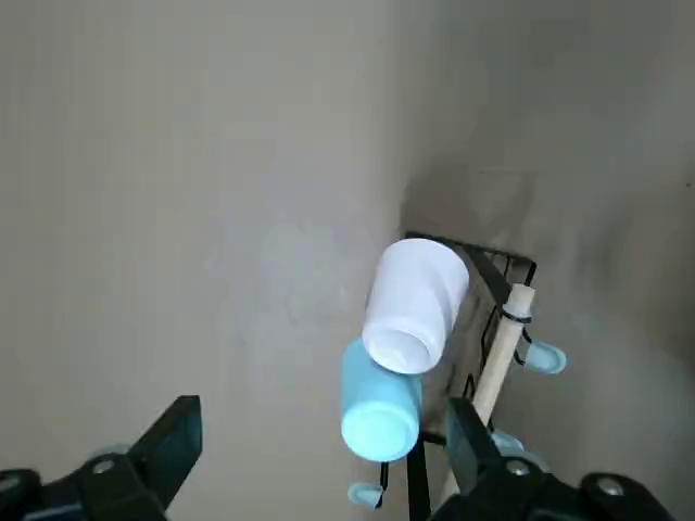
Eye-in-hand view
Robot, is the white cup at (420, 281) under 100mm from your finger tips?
Nope.

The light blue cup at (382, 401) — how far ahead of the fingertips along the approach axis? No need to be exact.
Close to 135mm.

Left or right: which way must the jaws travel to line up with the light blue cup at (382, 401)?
Right!

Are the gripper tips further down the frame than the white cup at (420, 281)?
Yep.

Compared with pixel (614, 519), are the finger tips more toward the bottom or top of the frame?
The finger tips are closer to the top edge than pixel (614, 519).

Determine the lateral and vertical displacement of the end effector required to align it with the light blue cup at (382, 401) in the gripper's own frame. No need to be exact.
It's 30mm right and 62mm down in the gripper's frame.

